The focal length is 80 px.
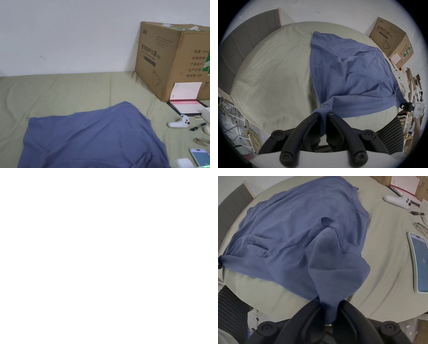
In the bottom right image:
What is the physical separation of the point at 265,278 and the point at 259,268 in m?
0.034

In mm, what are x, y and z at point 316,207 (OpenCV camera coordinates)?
(-20, -148, 210)

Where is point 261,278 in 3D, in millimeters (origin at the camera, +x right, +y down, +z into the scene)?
(-156, 46, 178)

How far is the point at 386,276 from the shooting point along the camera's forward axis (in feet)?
0.390

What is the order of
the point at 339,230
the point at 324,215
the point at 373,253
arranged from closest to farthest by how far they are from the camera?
the point at 373,253 < the point at 339,230 < the point at 324,215

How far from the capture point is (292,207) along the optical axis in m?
0.235

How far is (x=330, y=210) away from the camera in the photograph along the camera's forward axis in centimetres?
19.4

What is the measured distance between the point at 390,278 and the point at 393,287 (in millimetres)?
17

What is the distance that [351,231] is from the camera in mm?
169

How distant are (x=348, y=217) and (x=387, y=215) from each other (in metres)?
0.122

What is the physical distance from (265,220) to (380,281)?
1.256ft

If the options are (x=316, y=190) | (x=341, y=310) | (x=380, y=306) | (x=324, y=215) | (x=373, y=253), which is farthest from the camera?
(x=316, y=190)

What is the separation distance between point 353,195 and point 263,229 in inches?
12.29

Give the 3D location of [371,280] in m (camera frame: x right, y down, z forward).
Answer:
(0.084, 0.035, 0.128)

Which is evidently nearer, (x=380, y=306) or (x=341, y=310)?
(x=341, y=310)

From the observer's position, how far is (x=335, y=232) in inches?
6.27

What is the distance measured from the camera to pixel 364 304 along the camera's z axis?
0.118m

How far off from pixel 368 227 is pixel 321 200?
167 mm

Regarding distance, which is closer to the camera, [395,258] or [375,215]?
[395,258]

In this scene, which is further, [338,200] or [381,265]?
[338,200]

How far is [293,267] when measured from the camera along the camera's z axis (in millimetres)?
160

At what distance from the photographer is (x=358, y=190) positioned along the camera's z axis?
9.21 inches

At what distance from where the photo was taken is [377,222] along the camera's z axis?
0.535 feet
